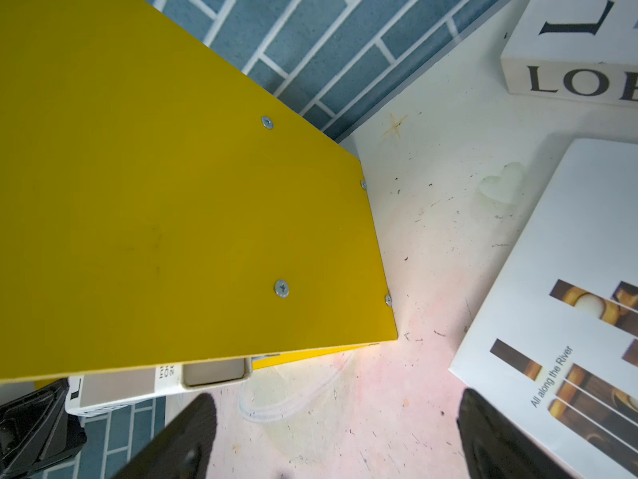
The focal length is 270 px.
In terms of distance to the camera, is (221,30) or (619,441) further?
(221,30)

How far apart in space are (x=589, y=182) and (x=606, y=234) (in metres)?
0.03

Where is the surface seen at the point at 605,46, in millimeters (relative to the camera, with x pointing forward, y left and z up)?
(159, -174, 109)

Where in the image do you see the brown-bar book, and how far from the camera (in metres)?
(589, 256), 0.155 metres

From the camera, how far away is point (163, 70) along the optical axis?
0.17 m

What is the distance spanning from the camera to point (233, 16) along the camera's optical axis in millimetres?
258

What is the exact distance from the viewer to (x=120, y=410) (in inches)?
22.92

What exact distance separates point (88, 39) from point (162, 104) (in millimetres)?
38

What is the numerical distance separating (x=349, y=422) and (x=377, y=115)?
1.068 feet

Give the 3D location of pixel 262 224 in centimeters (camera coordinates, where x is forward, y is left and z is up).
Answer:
(18.2, 3.6, 0.9)

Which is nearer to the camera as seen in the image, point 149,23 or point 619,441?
point 619,441

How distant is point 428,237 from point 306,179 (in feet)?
0.41

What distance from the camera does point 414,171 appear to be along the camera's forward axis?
280 millimetres

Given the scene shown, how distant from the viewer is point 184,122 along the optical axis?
168mm

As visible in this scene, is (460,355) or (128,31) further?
(460,355)

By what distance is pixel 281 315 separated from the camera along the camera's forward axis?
165mm

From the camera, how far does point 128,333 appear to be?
111 mm

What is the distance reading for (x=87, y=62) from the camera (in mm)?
141
